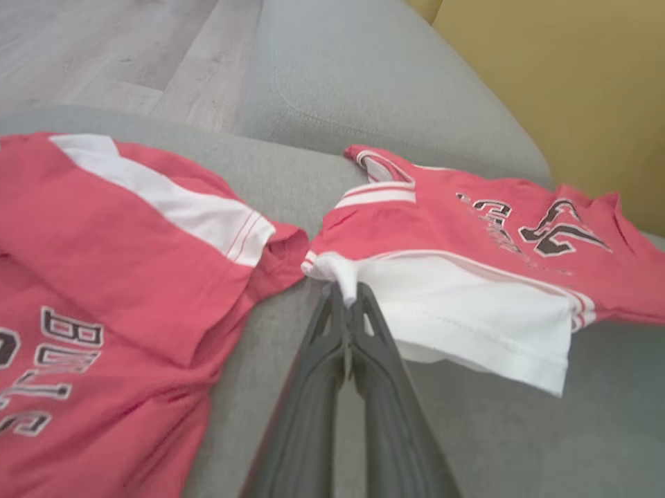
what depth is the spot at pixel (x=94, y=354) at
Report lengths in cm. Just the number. 13.9
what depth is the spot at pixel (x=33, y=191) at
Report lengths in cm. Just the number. 15.6
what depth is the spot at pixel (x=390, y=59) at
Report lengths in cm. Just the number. 63.8
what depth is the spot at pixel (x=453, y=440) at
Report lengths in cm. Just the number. 17.2
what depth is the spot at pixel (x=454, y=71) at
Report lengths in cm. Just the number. 75.8
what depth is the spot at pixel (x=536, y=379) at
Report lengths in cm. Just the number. 12.9
